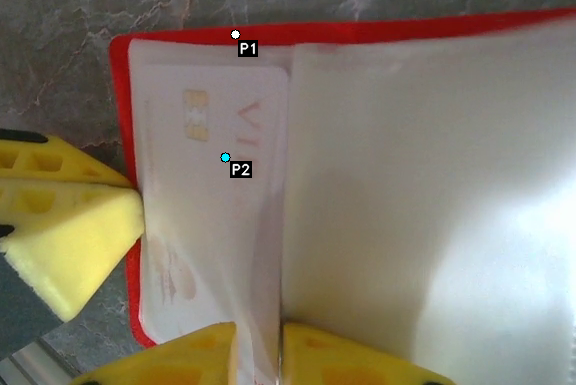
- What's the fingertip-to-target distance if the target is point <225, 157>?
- Approximately 0.045 m.
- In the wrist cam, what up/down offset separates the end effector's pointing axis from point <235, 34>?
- 0.066 m up.
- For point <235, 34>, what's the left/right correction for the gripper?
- 0.006 m to the left.
